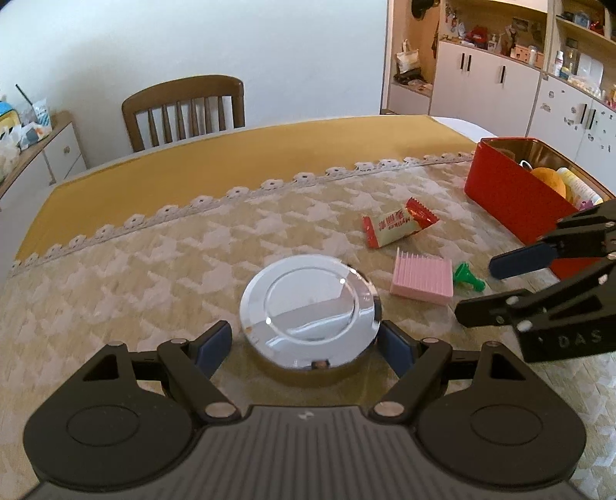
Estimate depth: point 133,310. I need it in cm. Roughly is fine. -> 17 cm
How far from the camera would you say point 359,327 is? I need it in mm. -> 134 mm
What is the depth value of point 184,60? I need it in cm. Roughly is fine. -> 75 cm
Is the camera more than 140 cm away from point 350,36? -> no
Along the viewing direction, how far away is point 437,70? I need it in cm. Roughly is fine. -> 190 cm
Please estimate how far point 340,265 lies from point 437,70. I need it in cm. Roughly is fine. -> 262 cm
